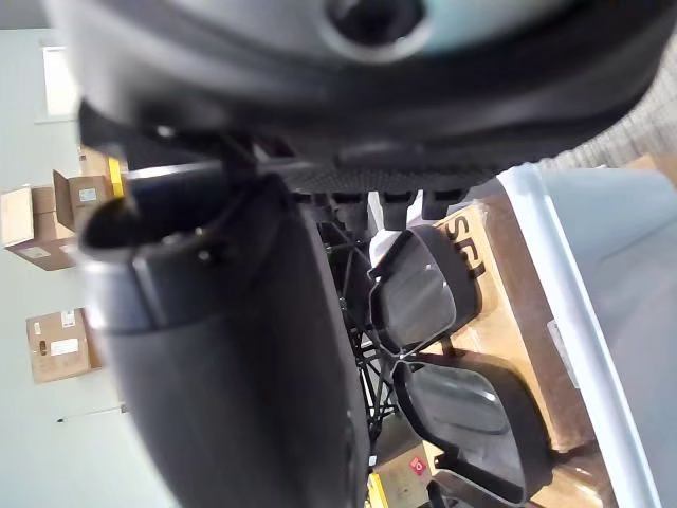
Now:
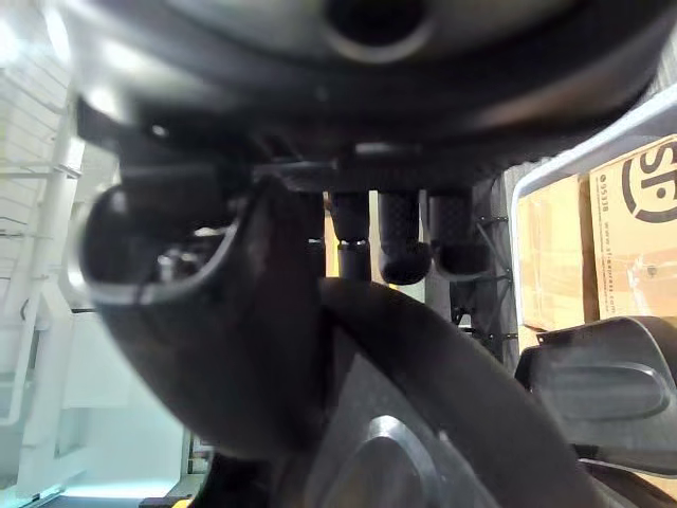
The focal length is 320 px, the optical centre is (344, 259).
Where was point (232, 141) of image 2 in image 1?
moved
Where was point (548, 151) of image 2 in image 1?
on the gripper
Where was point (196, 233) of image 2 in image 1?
moved
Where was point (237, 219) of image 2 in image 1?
moved
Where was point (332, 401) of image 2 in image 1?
moved
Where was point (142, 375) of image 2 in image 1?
moved
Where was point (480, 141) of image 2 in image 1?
on the gripper
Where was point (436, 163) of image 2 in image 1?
on the gripper
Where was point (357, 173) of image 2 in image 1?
on the gripper
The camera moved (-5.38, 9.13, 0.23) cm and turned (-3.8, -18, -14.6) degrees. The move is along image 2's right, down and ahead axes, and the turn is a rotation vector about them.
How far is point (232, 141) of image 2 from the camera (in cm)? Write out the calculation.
Same point in image 1: it moved, so can't triangulate
Depth ≈ 5.3 cm
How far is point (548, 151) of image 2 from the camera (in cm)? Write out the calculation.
Same point in image 1: it moves with the camera, so can't triangulate
Depth ≈ 6.3 cm
